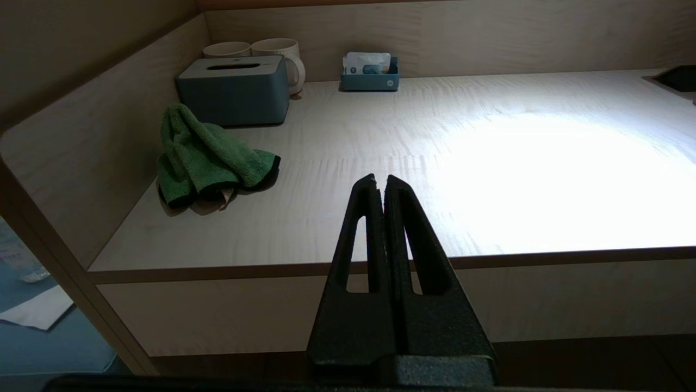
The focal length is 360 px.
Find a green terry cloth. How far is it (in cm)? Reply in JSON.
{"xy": [209, 164], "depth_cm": 44.4}
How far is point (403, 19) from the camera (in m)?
0.700
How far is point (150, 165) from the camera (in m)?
0.485
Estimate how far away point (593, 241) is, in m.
0.369
